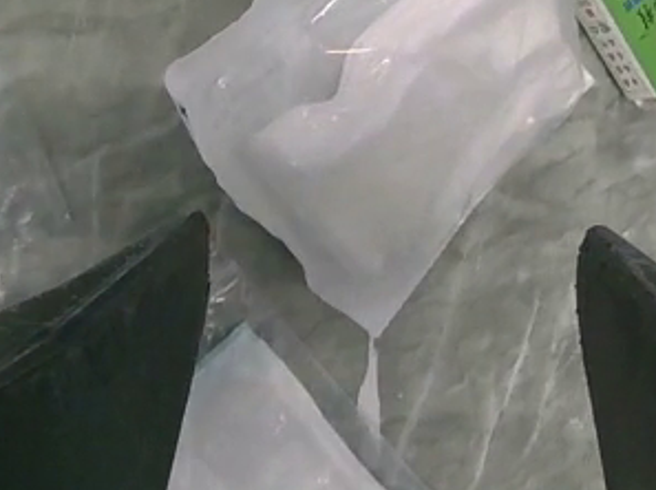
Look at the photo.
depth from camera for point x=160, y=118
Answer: Looks like 202 mm.
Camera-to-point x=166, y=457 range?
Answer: About 137 mm.
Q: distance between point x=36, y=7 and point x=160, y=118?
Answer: roughly 35 mm
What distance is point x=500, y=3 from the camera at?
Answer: It's roughly 172 mm from the lens.
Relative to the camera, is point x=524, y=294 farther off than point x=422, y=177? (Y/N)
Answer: Y
